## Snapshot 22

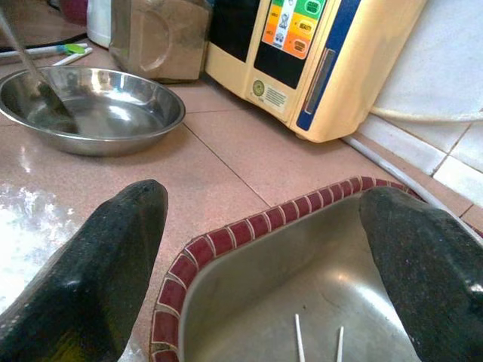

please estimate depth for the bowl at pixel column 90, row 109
311 millimeters

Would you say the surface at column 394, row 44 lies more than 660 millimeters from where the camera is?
No

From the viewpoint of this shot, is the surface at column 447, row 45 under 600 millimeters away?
Yes

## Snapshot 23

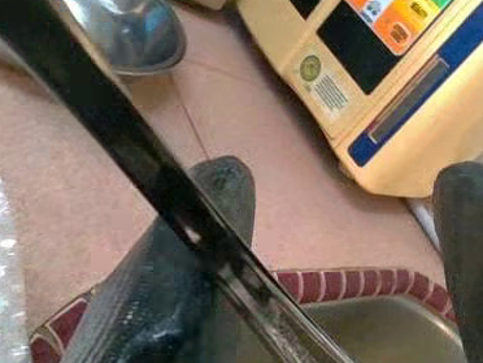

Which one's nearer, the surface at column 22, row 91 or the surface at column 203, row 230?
The surface at column 203, row 230

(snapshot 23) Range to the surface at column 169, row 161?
65 millimeters

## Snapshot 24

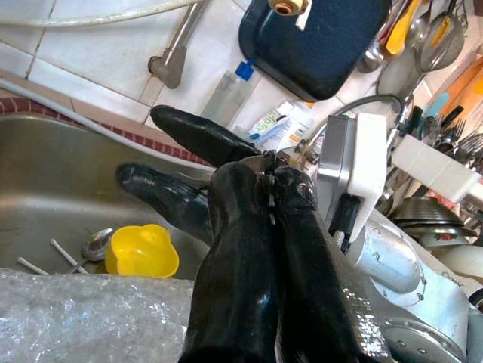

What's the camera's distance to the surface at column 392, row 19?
653 millimeters

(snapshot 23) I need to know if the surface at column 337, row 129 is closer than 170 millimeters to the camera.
No

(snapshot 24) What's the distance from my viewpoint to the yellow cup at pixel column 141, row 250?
463 millimeters

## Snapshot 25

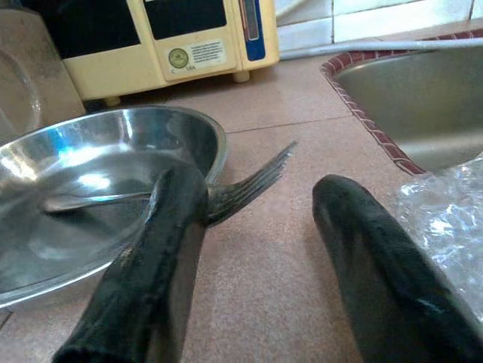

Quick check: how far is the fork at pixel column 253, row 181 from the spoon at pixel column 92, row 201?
116 millimeters

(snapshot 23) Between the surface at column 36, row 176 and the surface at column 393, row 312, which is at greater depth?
The surface at column 393, row 312

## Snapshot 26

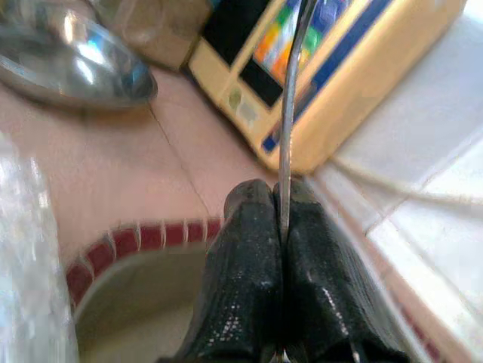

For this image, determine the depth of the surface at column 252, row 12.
351 millimeters

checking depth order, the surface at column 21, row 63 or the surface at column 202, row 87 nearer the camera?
The surface at column 21, row 63

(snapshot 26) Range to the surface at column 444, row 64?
371 millimeters

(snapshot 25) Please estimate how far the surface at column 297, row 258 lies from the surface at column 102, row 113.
162 millimeters

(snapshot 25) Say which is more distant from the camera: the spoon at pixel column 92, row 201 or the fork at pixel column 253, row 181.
The spoon

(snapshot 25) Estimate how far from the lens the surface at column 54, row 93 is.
266 millimeters

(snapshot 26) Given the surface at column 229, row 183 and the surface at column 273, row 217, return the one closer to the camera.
The surface at column 273, row 217

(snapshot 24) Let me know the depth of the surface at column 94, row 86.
484 millimeters

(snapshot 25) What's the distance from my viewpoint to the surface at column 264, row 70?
371 millimeters

